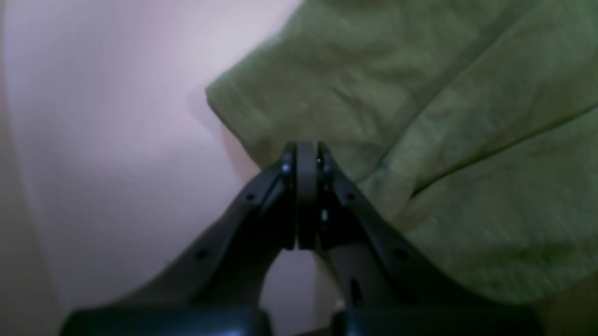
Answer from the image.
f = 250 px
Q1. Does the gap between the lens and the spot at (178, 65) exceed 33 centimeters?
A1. Nope

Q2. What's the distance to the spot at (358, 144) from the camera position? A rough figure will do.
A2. The depth at the spot at (358, 144) is 14 centimeters.

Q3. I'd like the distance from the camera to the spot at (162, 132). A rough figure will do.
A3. The spot at (162, 132) is at a depth of 15 centimeters.

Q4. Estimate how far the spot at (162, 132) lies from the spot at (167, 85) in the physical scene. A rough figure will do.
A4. Between the spot at (167, 85) and the spot at (162, 132), the distance is 3 centimeters.

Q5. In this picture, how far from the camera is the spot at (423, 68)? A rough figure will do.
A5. The spot at (423, 68) has a depth from the camera of 13 centimeters.

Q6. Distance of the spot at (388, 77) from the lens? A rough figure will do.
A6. The depth of the spot at (388, 77) is 13 centimeters.

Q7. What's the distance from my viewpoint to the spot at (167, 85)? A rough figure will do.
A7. From the lens, the spot at (167, 85) is about 14 centimeters away.

